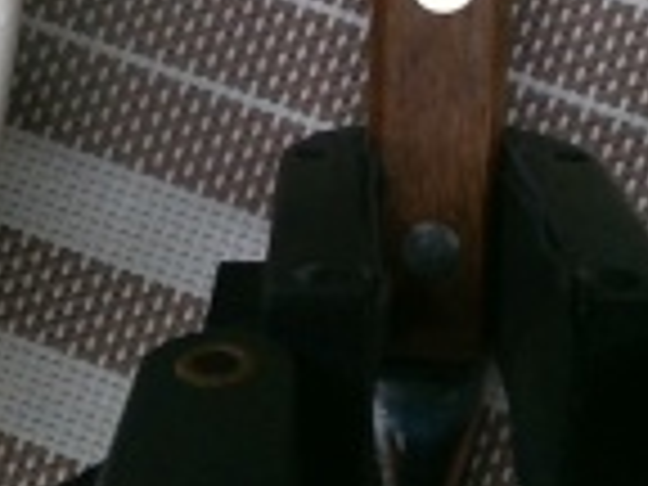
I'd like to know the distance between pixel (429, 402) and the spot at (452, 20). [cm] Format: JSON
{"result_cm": 3.5}
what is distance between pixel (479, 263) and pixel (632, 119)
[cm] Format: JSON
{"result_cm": 3.7}
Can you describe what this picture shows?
A close, blurry view of black gripper fingers on either side of a brown wooden handle with metal rivets, above a brown and white woven surface with stripes.
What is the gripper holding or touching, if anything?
The gripper has the wooden handle of a metal utensil between its two black fingers.
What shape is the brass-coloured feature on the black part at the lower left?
A round ring
